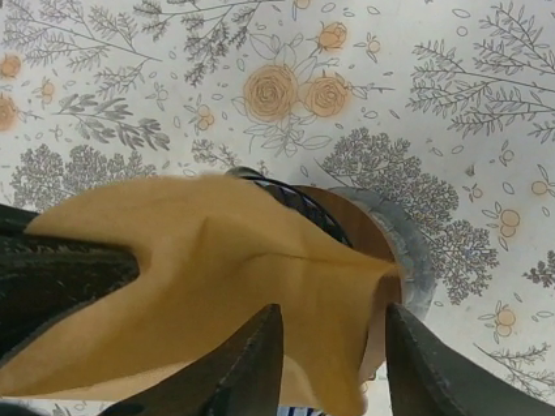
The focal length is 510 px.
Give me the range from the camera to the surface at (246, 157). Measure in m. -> Approx. 0.364 metres
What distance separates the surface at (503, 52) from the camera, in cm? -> Approx. 30.3 centimetres
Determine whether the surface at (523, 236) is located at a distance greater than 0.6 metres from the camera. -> No
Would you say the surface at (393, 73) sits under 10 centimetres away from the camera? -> No
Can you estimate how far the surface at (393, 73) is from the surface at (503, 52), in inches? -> Approx. 2.7 inches
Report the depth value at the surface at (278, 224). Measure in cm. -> Approx. 16.1 centimetres
